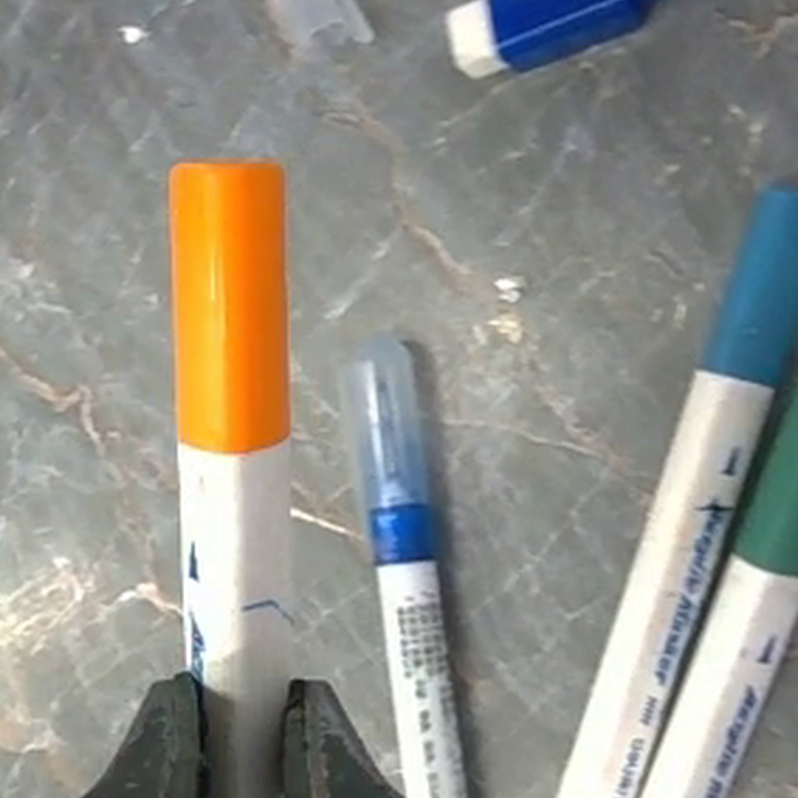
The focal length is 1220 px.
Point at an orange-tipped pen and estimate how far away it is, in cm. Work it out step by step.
Location: (221, 195)
Opposite edges: (225, 165), (234, 452)
Apparent size = sqrt((234 - 225)^2 + (452 - 165)^2) = 287 px
Physical size ≈ 3.0 cm
Depth = focal length * physical size / apparent size = 1220 * 3.0 / 287 = 12.8 cm
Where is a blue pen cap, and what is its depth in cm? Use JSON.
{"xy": [788, 241], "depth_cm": 19.2}
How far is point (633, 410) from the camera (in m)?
0.215
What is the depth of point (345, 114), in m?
0.240
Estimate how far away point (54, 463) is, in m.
0.288
